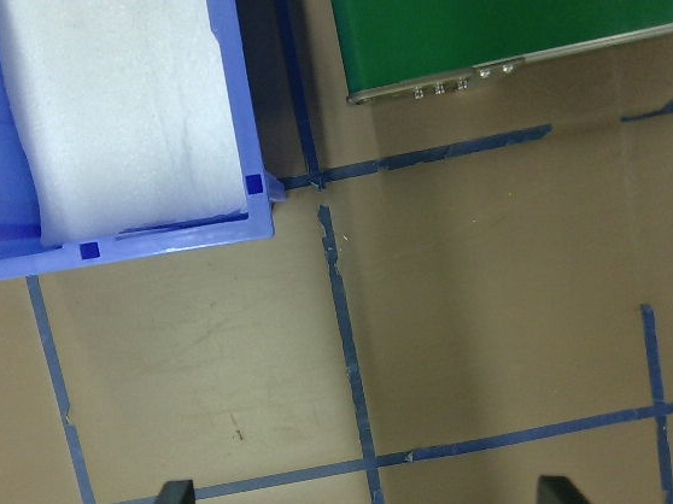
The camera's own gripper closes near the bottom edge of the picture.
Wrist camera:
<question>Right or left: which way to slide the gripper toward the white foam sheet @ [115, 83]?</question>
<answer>Left</answer>
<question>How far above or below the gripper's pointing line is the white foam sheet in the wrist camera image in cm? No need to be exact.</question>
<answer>Up by 18 cm</answer>
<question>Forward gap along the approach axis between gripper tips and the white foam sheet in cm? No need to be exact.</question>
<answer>26 cm</answer>
